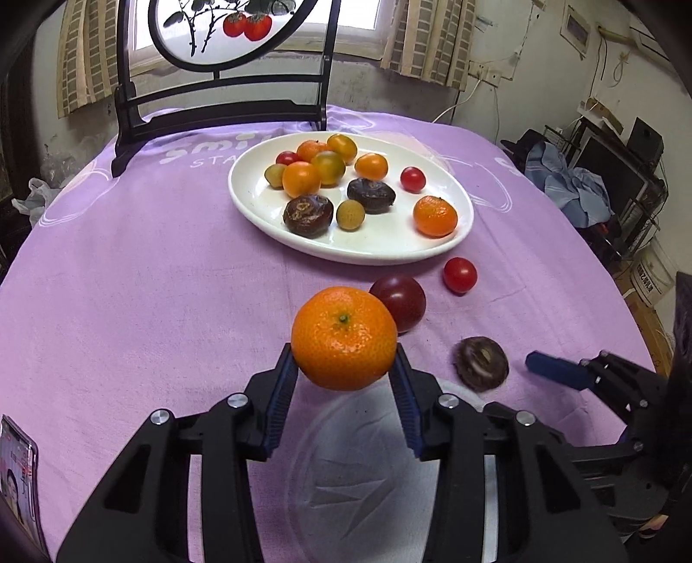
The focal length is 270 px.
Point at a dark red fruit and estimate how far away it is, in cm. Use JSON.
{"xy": [402, 294], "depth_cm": 16.2}
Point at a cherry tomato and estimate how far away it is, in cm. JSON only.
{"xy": [459, 274], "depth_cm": 20.2}
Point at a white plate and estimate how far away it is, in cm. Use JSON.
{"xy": [388, 237], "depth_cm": 23.7}
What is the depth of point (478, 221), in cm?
28.7
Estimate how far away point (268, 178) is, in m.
0.250
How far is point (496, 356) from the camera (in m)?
0.150
